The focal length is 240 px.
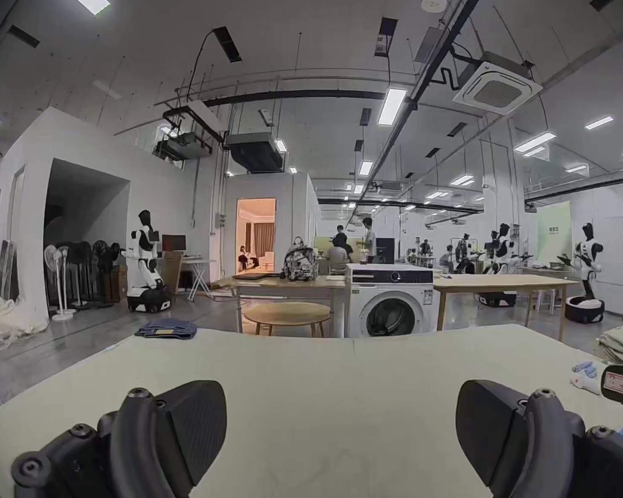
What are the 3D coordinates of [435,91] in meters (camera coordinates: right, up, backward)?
(3.113, 4.274, -5.027)

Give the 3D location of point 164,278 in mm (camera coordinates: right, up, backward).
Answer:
(-3076, -544, -4500)

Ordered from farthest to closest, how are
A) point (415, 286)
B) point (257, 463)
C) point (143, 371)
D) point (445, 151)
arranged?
point (445, 151) → point (415, 286) → point (143, 371) → point (257, 463)

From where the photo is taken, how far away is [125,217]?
4016 mm

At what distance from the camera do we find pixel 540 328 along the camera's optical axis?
7.008 feet

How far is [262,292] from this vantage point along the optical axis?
170.1cm

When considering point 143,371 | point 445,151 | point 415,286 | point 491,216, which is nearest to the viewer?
point 143,371

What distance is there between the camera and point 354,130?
783.7 centimetres

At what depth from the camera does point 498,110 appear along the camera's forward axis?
2.65 m

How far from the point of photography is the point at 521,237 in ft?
16.72

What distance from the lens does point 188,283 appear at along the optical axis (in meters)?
5.20

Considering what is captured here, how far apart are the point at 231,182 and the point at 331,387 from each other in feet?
22.83

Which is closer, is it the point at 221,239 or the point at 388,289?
the point at 388,289

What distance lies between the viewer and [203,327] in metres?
2.80

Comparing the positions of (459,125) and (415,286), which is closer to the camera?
(415,286)

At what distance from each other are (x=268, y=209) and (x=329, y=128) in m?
3.58

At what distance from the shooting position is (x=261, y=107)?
667.3cm

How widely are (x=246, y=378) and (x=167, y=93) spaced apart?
751.2 centimetres

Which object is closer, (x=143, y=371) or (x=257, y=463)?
(x=257, y=463)

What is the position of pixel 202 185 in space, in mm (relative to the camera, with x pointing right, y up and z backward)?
(-2913, 1719, -6032)

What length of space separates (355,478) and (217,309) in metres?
3.87

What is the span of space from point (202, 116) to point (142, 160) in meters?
1.75

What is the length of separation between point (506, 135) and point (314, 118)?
605.3cm
